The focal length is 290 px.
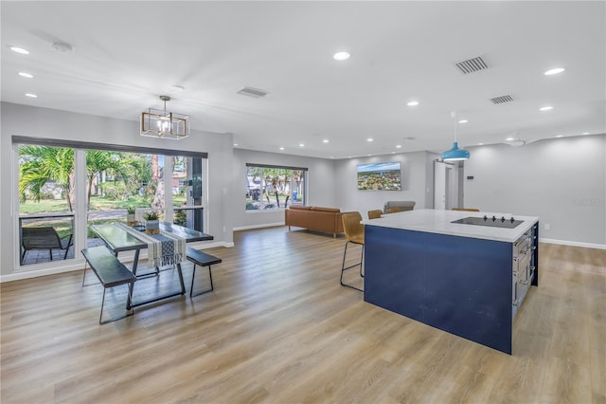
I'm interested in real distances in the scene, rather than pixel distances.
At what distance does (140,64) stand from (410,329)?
350 centimetres

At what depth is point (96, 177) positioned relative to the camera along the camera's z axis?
474 cm

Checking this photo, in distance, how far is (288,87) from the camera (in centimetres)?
333

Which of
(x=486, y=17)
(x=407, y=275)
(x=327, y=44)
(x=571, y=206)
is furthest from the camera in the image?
(x=571, y=206)

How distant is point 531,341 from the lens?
2396mm

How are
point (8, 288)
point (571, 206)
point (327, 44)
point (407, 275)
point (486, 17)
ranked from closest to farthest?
point (486, 17)
point (327, 44)
point (407, 275)
point (8, 288)
point (571, 206)

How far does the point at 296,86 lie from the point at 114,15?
1.81 meters

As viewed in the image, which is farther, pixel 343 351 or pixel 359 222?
pixel 359 222

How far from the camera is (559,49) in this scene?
237 cm

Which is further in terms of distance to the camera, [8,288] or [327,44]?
[8,288]

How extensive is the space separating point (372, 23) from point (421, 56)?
0.74 metres

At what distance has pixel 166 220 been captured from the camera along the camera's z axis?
18.2 ft

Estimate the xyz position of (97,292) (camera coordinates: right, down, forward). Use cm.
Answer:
(-249, 109, 347)

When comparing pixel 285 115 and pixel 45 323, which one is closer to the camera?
pixel 45 323

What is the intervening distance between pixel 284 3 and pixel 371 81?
5.03 ft

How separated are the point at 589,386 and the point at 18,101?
21.3ft

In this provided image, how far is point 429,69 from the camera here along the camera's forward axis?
110 inches

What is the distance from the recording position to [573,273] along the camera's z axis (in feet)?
13.9

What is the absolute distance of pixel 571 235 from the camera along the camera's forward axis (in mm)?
6238

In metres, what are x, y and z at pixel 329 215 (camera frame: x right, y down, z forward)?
(0.66, 0.35, 7.23)

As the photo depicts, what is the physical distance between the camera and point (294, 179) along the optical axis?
1015 centimetres

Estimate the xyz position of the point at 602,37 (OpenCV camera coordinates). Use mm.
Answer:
(2269, -1244, 2176)

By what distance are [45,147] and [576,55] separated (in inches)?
253
